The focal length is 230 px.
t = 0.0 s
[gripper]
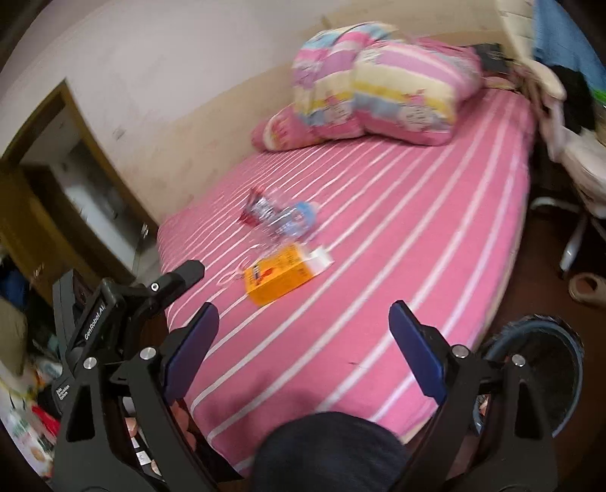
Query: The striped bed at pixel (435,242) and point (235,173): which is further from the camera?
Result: Point (235,173)
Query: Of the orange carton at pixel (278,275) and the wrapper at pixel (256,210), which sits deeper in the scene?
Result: The wrapper
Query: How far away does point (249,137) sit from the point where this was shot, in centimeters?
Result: 174.4 cm
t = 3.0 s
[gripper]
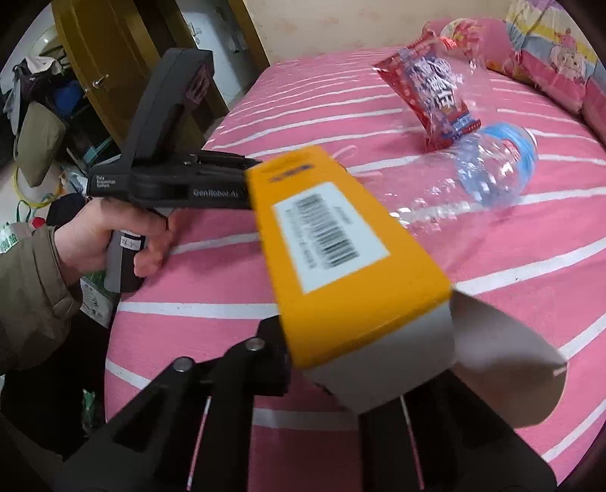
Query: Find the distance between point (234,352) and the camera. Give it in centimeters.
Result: 7.6 cm
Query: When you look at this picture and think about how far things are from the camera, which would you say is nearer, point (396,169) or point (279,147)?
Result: Point (396,169)
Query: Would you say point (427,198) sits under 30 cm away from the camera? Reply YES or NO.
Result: YES
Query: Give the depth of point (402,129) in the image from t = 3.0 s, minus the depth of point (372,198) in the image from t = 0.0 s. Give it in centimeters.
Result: -25.7 cm
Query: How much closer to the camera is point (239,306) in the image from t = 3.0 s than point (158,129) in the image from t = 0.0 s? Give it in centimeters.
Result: 116.9 cm
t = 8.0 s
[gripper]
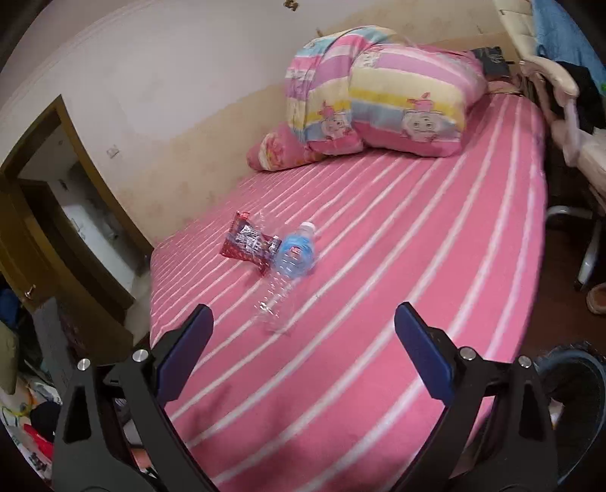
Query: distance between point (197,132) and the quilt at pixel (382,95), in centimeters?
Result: 148.4 cm
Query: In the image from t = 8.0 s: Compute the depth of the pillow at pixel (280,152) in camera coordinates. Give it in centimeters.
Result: 97.9 cm
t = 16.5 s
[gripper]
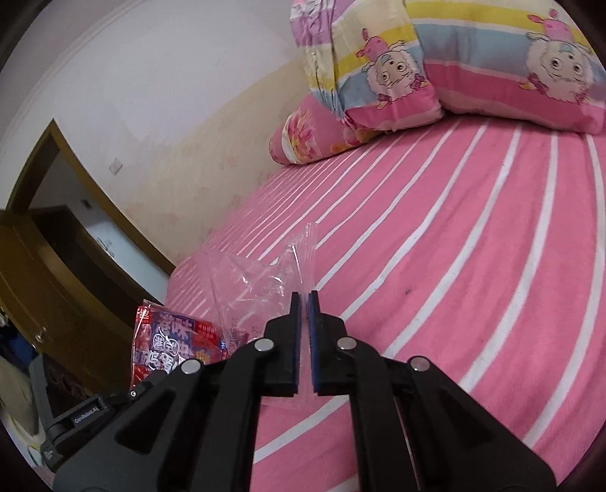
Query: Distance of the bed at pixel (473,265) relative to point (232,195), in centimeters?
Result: 143.0 cm
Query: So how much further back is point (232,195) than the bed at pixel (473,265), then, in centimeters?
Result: 126.4 cm
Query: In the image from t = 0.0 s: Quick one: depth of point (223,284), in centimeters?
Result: 49.1 cm
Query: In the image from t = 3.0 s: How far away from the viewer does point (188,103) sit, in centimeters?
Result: 12.4 cm
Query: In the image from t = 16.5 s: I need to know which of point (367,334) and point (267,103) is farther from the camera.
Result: Point (267,103)
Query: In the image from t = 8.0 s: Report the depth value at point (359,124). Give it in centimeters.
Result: 59.4 cm
